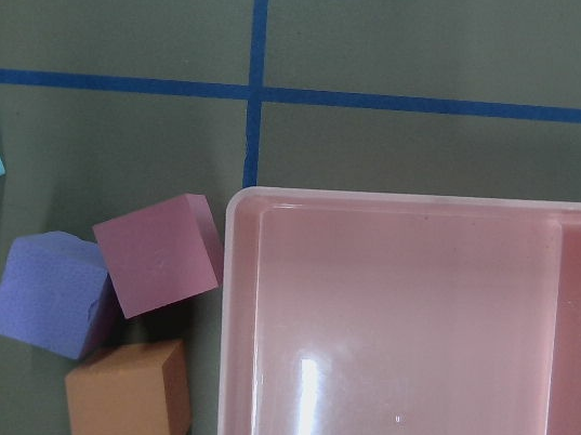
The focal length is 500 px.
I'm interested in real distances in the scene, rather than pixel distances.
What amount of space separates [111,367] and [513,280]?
0.28m

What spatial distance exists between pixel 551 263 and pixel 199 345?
26.2 centimetres

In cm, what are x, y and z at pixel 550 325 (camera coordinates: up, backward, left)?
(-7.9, -35.6, -19.0)

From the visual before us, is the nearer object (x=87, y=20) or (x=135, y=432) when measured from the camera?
(x=135, y=432)

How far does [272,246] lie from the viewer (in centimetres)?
35.6

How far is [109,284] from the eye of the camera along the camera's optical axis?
311 mm

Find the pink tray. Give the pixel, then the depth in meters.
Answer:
(440, 338), 0.358 meters

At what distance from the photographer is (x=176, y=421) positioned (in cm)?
32.2

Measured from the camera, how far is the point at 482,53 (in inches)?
13.91

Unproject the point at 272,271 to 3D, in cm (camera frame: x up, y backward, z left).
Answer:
(-3.8, -35.6, 1.3)

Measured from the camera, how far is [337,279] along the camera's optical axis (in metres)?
0.36

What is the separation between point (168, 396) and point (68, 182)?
0.16 m

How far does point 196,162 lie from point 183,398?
0.16 metres

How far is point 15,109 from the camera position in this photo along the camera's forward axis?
356 millimetres

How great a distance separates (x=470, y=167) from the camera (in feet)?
1.17

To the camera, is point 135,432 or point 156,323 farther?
point 156,323

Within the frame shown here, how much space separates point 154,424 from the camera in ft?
1.00
